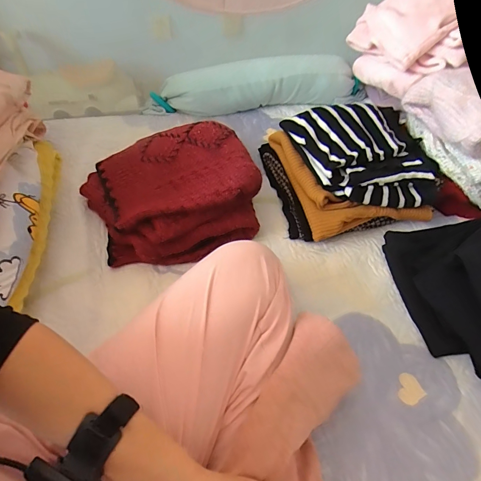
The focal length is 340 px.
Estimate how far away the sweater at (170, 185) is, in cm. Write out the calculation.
Edge pixels: (105, 225), (257, 166)
Real size: about 29.5 cm
Size in pixels = sqrt((257 - 105)^2 + (225 - 166)^2) = 163 px
Depth = focal length * real size / size in pixels = 340 * 29.5 / 163 = 61.5 cm
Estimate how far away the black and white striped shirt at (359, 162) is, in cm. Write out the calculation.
Edge pixels: (281, 120), (434, 202)
Real size: about 33.5 cm
Size in pixels = sqrt((434 - 281)^2 + (202 - 120)^2) = 174 px
Depth = focal length * real size / size in pixels = 340 * 33.5 / 174 = 65.5 cm
